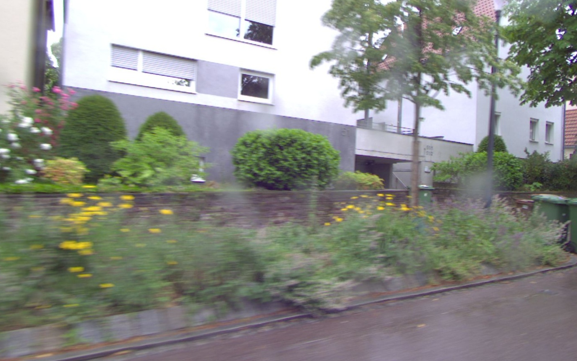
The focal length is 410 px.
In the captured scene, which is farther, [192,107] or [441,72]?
[192,107]

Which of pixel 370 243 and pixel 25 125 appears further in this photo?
pixel 25 125

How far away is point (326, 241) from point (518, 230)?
13.5 ft

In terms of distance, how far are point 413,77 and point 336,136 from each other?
8.47 meters

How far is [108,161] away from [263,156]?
3.73 metres

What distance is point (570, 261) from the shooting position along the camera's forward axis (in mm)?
7564

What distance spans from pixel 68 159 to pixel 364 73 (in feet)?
19.7

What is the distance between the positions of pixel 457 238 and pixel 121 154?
23.8 ft

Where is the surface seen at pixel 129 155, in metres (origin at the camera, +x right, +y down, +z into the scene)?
(-3.59, -0.54, 9.25)

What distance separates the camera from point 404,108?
80.7 ft

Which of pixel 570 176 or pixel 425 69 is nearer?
pixel 425 69

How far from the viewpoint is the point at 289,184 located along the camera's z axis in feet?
34.7

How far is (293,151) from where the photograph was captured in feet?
34.4

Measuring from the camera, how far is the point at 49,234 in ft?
13.3

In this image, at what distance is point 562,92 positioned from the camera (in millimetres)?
15857

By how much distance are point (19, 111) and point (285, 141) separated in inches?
253

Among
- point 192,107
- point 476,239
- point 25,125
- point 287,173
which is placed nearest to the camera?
point 476,239

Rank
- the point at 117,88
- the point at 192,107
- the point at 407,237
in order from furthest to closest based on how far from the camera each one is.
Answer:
the point at 192,107 > the point at 117,88 > the point at 407,237

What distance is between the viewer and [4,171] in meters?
9.05

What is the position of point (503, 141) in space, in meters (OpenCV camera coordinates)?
(11.05, -1.91, 21.53)

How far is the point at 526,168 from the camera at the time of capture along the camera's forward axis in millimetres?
16815

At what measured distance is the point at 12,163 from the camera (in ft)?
30.2

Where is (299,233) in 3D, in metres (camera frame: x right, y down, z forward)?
(0.17, 0.80, 6.51)
